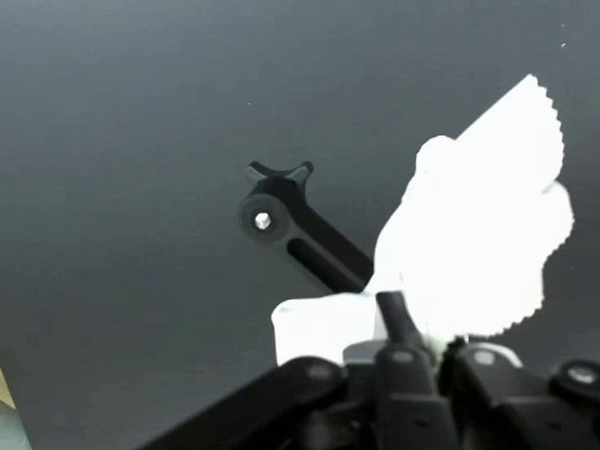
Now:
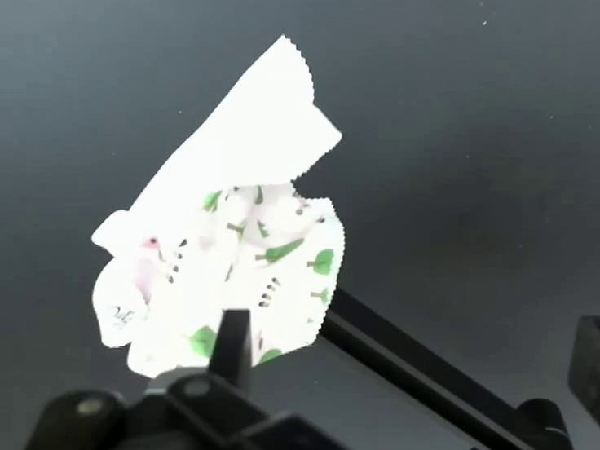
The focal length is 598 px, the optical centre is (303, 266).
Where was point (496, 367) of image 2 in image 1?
hidden
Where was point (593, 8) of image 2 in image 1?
out of view
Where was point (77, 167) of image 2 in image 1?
[141, 146]
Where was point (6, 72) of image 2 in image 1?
[84, 47]
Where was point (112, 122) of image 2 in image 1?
[182, 106]
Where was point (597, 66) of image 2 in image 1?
out of view
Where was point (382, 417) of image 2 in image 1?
hidden
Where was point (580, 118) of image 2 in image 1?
out of view
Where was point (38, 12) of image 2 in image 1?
out of view
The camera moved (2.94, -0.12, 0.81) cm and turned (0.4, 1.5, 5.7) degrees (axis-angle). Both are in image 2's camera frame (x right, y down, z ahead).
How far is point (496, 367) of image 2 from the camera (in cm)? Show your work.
Match in image 1: hidden, so can't triangulate
Estimated depth ≈ 54.2 cm
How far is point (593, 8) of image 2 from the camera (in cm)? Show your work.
Match in image 1: out of view, so can't triangulate
Estimated depth ≈ 41.1 cm
